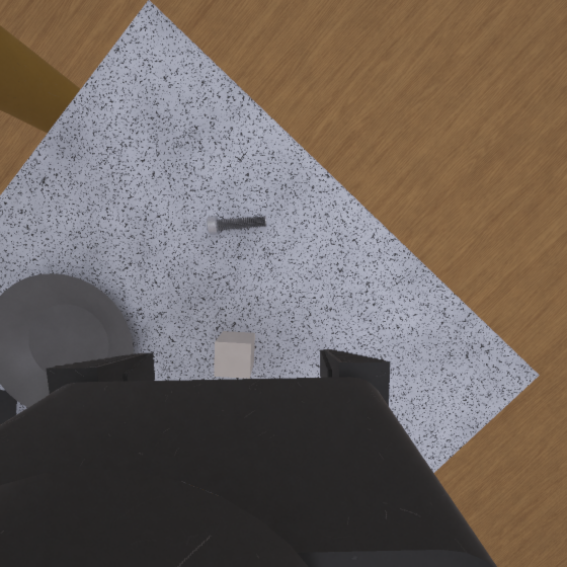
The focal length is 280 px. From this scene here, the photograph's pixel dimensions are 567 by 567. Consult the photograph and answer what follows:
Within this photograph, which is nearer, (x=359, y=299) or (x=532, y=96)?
(x=359, y=299)

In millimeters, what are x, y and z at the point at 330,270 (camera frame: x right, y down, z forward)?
(50, -13, 292)

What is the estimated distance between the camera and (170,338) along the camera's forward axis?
0.302m

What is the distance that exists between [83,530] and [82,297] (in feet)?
1.042

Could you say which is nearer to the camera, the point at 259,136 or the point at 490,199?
the point at 259,136

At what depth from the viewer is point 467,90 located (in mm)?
924

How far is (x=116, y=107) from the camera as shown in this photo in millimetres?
273

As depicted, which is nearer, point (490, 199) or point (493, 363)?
point (493, 363)

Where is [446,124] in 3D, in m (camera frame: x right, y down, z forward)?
(0.553, -0.543, 0.937)

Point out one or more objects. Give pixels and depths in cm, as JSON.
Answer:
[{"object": "block", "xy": [234, 354], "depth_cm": 26.7}, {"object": "plate", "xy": [55, 331], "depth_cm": 29.7}, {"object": "bolt", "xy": [233, 223], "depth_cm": 27.2}]

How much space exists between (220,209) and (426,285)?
0.761 ft

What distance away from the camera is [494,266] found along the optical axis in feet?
3.260

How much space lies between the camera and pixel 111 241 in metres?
0.289

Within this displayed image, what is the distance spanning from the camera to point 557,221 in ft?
3.194

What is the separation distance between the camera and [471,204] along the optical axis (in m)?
0.968

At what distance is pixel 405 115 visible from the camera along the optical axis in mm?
934

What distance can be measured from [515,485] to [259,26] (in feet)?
6.369

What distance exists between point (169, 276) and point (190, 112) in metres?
0.167
